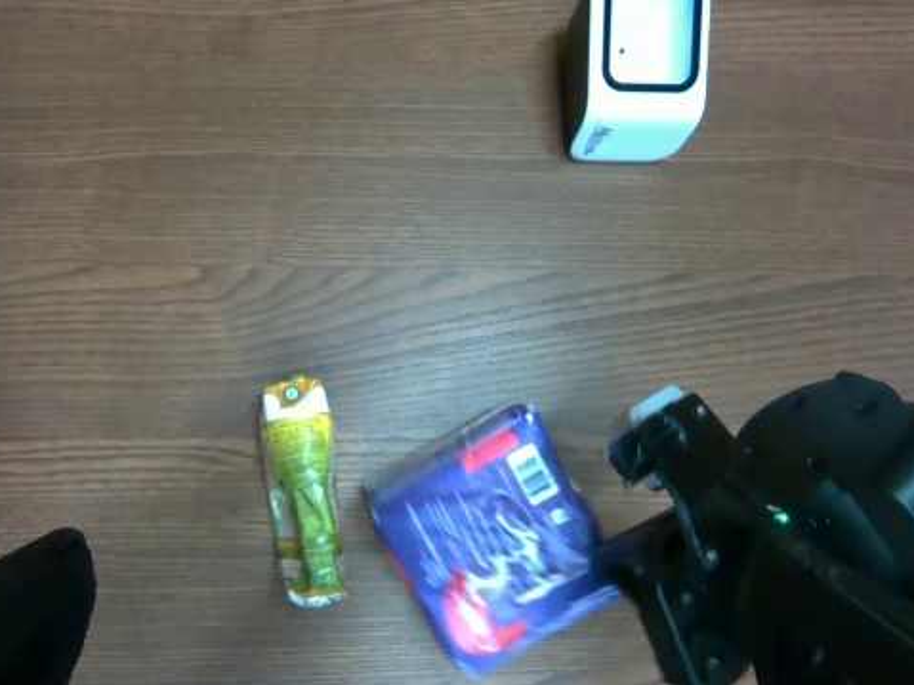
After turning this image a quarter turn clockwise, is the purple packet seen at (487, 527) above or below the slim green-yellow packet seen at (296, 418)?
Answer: Below.
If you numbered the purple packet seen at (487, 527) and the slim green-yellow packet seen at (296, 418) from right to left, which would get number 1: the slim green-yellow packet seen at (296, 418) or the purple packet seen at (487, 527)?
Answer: The purple packet.
